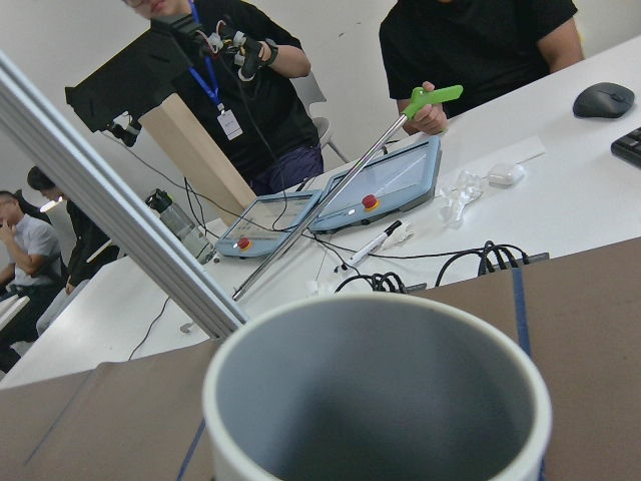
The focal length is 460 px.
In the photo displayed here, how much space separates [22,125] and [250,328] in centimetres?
49.0

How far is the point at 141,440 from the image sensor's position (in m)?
0.64

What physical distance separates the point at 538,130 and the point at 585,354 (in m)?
0.61

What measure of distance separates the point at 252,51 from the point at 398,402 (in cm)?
122.3

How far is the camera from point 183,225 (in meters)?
1.24

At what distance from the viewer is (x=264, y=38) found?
149.3 cm

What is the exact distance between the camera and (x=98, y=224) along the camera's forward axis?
1.885 ft

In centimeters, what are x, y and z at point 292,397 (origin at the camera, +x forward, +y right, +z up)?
(14.9, -0.9, -5.1)

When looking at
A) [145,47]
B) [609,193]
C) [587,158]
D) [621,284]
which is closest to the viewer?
[621,284]

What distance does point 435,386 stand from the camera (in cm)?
14.9

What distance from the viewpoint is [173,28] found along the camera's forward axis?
42.68 inches

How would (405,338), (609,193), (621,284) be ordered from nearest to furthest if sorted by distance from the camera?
1. (405,338)
2. (621,284)
3. (609,193)

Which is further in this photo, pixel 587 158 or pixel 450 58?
pixel 450 58

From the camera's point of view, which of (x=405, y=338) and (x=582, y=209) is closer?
(x=405, y=338)

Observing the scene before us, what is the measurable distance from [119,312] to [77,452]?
2.319 ft

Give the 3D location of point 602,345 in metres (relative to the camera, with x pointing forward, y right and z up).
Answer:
(0.390, 0.237, -0.090)

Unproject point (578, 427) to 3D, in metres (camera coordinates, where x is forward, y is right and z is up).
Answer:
(0.352, 0.196, -0.144)

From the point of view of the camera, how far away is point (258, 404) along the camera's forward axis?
13.7cm

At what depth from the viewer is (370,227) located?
94.0cm

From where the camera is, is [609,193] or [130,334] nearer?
[609,193]

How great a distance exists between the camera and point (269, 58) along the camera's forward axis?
1.39m

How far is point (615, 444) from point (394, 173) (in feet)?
2.43

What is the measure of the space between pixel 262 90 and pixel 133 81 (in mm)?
454
